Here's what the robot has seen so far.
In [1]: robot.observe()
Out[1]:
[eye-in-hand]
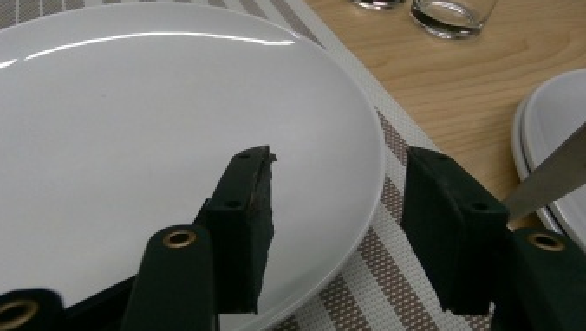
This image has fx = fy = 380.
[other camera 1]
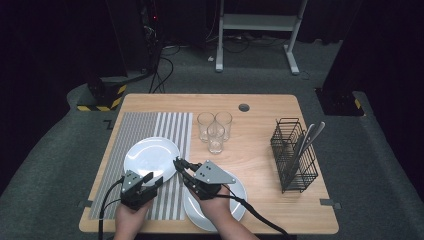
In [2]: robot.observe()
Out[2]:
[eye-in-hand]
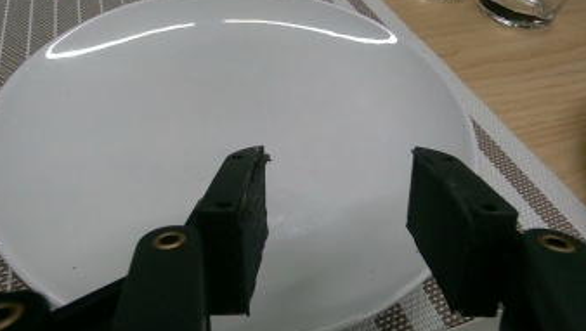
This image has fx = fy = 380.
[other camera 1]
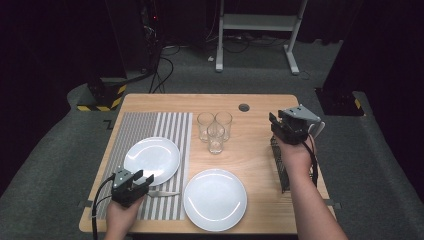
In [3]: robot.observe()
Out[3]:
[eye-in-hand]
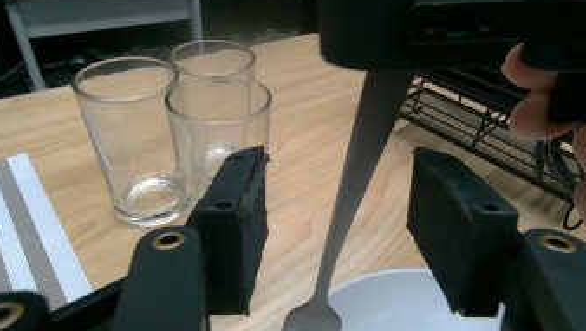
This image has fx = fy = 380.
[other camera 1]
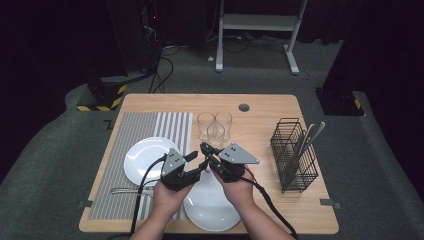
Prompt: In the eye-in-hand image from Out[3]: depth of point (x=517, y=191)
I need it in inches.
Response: Approximately 13.7 inches

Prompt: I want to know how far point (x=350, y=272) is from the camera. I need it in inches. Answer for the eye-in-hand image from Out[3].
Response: Approximately 10.4 inches

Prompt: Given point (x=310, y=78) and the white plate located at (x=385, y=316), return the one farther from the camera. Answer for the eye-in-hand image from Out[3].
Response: Point (x=310, y=78)

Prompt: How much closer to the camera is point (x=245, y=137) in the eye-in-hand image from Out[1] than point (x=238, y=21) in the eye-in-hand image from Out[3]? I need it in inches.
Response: 82.1 inches

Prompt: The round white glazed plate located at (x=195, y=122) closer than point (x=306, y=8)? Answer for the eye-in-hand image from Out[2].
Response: Yep

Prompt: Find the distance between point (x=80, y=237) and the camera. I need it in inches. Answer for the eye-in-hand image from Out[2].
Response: Approximately 5.1 inches

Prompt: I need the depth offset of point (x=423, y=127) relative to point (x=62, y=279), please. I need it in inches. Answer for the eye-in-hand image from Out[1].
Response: Approximately 3.1 inches

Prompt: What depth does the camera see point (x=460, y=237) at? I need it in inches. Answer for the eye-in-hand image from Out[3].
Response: Approximately 3.5 inches

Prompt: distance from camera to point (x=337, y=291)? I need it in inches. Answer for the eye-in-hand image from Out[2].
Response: Approximately 4.8 inches

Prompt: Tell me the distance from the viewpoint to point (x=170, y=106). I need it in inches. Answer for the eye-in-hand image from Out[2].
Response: Approximately 7.0 inches

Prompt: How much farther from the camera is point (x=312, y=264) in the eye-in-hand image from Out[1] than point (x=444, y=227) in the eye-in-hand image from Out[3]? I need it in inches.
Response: 1.2 inches

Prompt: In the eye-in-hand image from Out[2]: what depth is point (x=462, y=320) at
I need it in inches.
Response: Approximately 5.2 inches

